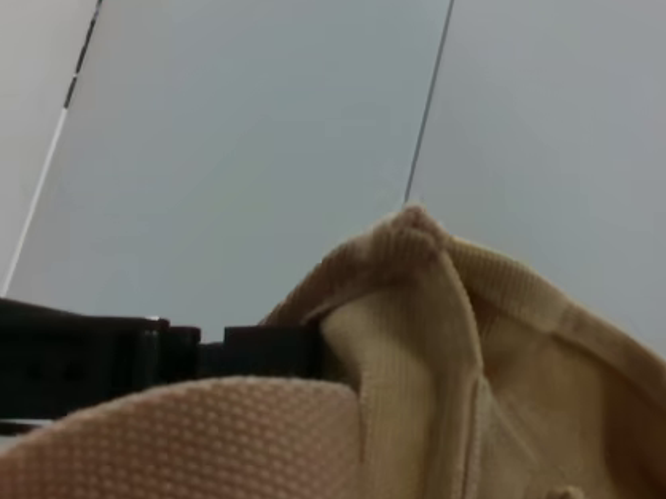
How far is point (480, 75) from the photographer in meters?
0.68

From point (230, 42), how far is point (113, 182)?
0.16 meters

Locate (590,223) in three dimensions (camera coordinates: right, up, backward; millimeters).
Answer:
(162, 16, -602)

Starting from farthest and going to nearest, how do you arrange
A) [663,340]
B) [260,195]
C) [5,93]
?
[5,93], [260,195], [663,340]

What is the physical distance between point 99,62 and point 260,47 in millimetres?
184

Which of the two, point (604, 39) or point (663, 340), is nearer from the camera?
point (663, 340)

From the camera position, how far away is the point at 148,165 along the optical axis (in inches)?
32.76

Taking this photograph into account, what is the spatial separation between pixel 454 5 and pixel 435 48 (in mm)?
36

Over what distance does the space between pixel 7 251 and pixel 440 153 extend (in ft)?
1.40

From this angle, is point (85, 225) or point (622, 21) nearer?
point (622, 21)

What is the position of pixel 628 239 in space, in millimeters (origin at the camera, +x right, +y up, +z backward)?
(182, 6, -585)

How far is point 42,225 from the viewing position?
2.873ft

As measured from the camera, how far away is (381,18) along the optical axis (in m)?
0.75

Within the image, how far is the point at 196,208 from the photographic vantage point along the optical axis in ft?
2.58

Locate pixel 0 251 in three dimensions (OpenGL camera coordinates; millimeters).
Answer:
(-295, -1, -881)

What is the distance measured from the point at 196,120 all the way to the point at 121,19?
0.16 meters

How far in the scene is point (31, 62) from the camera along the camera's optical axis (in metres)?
0.90

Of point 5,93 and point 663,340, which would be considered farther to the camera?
point 5,93

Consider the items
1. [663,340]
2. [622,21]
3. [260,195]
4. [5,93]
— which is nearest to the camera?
[663,340]

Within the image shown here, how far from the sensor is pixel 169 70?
85.7 cm

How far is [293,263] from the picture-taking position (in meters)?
0.72

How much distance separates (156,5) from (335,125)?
256 mm

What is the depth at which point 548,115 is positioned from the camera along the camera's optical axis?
2.112 feet
